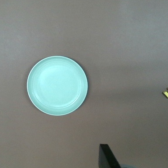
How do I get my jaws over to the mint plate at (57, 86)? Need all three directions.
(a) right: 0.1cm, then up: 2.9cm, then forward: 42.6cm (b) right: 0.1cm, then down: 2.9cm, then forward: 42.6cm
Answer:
a
